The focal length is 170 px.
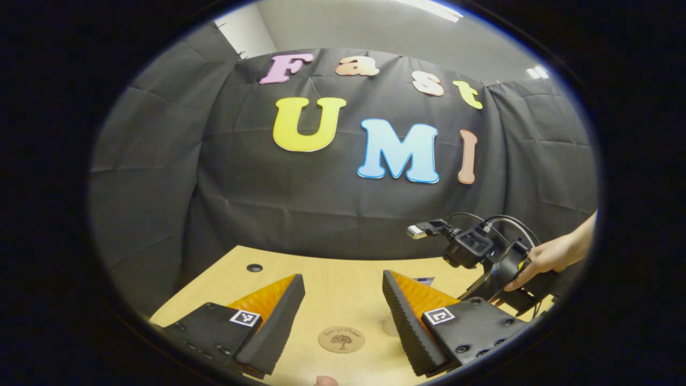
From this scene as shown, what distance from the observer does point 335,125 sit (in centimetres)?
79.4

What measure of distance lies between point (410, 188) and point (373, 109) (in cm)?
52.6

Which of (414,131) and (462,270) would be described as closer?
(462,270)

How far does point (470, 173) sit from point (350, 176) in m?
0.747

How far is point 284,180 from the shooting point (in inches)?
30.22

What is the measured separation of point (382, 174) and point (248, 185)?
65.9 cm

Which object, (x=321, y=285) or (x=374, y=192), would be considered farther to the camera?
(x=374, y=192)

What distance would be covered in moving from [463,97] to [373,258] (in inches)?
56.80

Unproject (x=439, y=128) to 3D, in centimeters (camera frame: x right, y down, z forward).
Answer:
(56.7, -46.3, 83.0)

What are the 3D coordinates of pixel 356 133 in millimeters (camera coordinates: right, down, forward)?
(62, -362, 804)

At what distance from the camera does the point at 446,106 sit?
836mm

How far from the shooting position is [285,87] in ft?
2.547

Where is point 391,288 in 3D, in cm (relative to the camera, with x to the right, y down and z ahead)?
(3.7, 8.0, 11.2)

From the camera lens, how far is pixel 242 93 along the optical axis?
0.732m

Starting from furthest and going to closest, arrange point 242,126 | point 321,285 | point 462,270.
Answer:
point 242,126, point 462,270, point 321,285

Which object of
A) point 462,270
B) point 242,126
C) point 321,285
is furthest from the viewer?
point 242,126

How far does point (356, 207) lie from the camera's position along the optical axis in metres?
0.813

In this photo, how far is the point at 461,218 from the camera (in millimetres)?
840

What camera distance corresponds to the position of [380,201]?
820 mm

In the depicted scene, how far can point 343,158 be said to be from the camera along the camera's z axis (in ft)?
2.624

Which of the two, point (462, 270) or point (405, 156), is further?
point (405, 156)

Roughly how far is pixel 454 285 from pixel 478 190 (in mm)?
719

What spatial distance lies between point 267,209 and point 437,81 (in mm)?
1485
